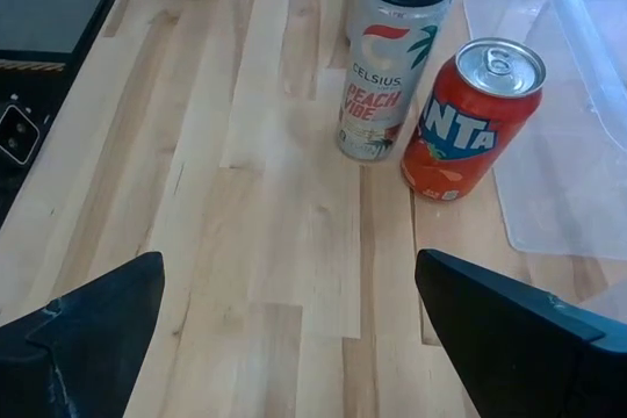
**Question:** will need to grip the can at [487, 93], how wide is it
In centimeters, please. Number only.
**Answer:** 6.2

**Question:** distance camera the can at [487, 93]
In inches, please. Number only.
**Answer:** 8.9

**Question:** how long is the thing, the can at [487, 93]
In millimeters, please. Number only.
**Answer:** 125

